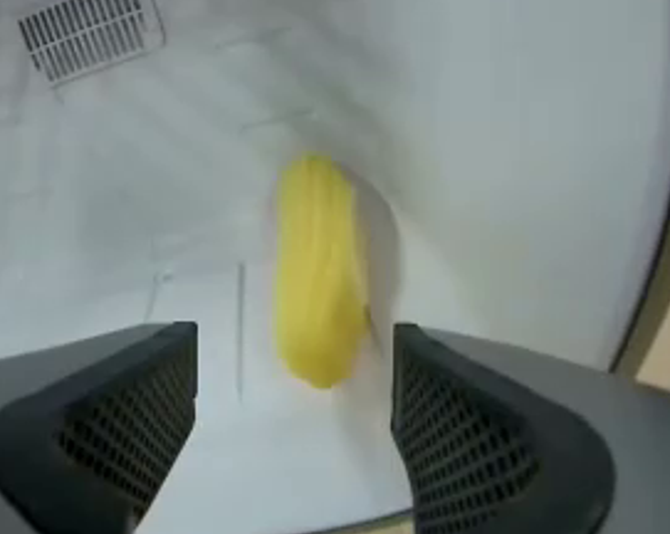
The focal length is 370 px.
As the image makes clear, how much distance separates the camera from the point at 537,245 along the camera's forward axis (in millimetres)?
115

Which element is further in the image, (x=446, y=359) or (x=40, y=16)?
(x=40, y=16)

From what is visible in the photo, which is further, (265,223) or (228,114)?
(265,223)

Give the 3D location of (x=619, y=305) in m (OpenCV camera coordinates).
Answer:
(0.075, 0.015, 0.093)

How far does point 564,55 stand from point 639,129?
0.081 ft

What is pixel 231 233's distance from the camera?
0.268 m

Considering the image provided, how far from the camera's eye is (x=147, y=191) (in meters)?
0.241

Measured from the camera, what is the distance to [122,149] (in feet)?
0.719

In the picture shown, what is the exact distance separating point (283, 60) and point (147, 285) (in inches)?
7.17

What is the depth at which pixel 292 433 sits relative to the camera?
16.3 cm

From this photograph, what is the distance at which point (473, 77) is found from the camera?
11.0 centimetres

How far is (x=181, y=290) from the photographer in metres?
0.245

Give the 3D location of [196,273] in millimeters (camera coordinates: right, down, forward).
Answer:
(-95, 7, 255)

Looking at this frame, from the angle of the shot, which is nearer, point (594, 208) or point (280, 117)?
point (594, 208)

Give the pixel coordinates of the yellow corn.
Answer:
(315,265)

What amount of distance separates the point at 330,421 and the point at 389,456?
29 mm

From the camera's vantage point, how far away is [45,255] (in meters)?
0.254

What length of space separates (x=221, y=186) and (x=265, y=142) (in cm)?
4.6
